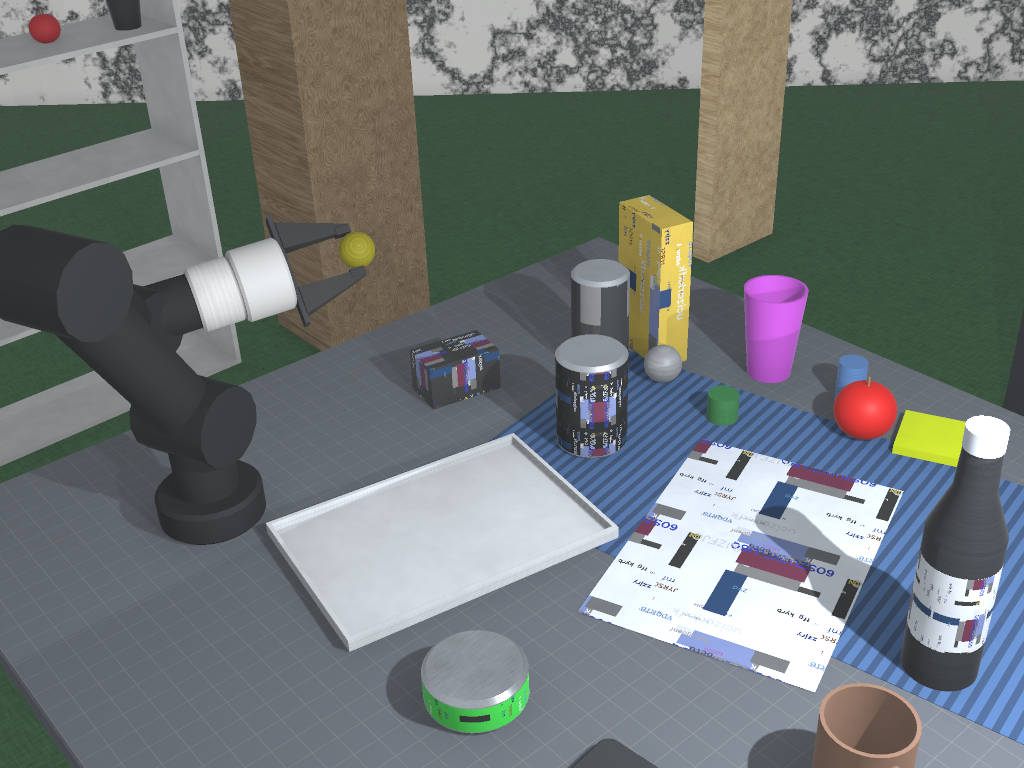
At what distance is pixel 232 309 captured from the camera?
4.061 feet

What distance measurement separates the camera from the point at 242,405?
3.649 ft

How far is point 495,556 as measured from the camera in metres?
1.103

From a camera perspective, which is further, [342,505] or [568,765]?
[342,505]

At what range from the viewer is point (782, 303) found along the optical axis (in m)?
1.287

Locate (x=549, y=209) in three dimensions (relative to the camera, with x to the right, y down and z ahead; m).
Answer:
(0.113, -0.528, 3.619)

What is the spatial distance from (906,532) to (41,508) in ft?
2.766

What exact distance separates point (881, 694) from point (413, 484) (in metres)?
0.519

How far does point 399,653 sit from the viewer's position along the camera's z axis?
3.299 ft

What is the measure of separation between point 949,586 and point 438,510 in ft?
1.583

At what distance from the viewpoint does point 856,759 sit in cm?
80.5

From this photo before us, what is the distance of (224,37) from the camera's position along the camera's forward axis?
4.505m

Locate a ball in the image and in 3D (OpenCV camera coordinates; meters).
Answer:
(356, 249), at (-0.167, -0.144, 1.283)

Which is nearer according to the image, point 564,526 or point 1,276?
point 1,276

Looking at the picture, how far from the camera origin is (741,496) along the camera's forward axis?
3.846 ft

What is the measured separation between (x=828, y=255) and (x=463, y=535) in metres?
2.389

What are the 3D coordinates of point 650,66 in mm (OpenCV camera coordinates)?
(523, -1199, 4516)

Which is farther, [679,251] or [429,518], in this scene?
[679,251]
